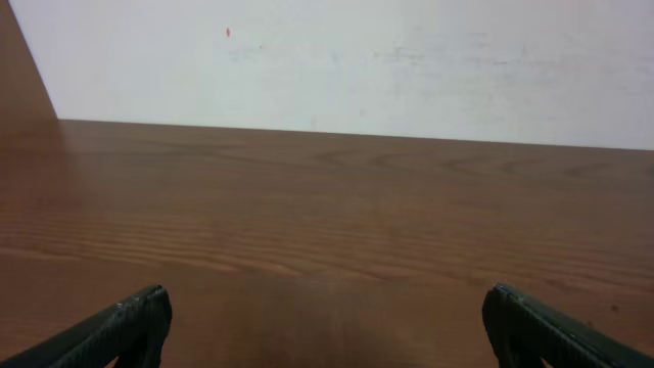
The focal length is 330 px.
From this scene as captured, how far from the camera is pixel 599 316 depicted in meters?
0.290

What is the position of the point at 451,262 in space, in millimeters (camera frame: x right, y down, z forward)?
(125, 80, 341)

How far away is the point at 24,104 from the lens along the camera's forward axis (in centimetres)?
56.5

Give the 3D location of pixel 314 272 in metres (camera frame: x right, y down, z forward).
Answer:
(-0.015, 0.085, 0.322)

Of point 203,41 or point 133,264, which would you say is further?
point 203,41

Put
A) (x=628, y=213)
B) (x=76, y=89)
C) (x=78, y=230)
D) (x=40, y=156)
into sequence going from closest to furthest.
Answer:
(x=78, y=230)
(x=628, y=213)
(x=40, y=156)
(x=76, y=89)

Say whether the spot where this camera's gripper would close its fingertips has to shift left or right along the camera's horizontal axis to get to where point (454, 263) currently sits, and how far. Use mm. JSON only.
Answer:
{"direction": "right", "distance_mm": 129}

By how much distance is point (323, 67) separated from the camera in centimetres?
54.6

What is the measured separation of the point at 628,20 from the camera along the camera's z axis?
48.8cm

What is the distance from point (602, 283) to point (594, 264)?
29mm

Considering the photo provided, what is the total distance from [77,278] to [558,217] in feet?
1.757

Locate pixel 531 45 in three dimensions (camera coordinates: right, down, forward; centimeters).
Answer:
(31.4, -21.6, 51.1)

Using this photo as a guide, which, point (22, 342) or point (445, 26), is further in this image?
point (445, 26)

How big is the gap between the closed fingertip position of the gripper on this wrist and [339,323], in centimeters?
19.8

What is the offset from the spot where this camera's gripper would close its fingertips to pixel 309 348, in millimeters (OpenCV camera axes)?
(-15, 93, 161)

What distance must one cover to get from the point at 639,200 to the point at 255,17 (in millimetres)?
613

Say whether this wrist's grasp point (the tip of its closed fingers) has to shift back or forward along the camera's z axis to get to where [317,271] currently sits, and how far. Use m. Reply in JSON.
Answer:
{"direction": "forward", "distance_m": 0.228}

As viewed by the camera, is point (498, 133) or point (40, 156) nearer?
point (40, 156)

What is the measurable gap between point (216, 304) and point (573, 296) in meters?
0.328

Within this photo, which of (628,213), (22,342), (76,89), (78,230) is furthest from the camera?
(76,89)

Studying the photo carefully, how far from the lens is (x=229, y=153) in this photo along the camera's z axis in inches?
20.84

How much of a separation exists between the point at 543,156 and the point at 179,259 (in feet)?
1.877

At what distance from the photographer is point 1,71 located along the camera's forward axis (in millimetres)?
528

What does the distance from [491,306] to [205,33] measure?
571 mm

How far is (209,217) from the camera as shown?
1.278 feet

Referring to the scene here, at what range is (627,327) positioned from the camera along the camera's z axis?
0.281 metres

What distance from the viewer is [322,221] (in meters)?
0.391
